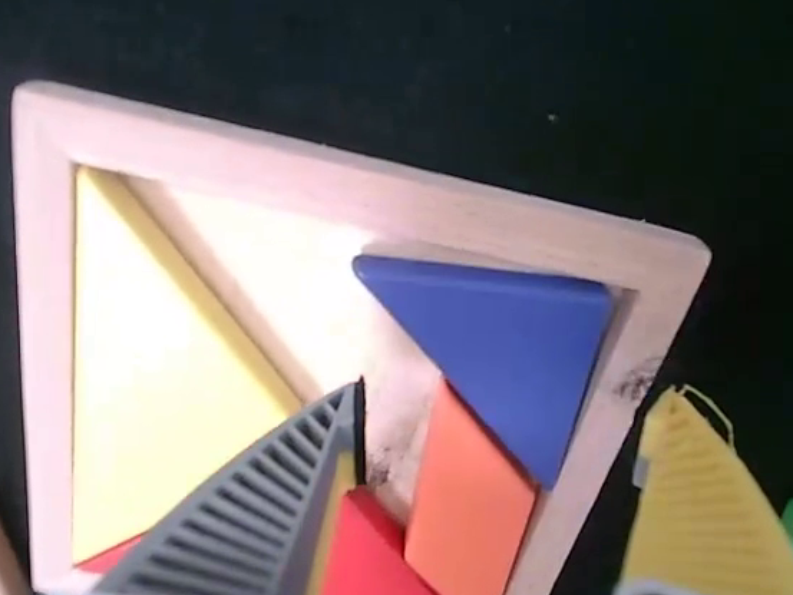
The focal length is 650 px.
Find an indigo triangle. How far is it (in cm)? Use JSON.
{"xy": [495, 326], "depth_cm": 13.8}
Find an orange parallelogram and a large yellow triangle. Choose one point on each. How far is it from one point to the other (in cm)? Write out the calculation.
Orange parallelogram: at (465, 506), depth ≈ 16.0 cm
Large yellow triangle: at (158, 372), depth ≈ 14.6 cm
Offset across the image ≈ 7.8 cm
Depth offset = 16.0 − 14.6 = 1.4 cm
Distance = √(offset across the image² + depth offset²) = √(7.8² + 1.4²) = 7.9 cm
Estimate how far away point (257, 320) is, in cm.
14.3
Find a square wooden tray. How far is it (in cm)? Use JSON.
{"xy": [387, 200], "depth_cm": 12.8}
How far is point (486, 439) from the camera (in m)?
0.15
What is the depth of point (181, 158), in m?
0.12
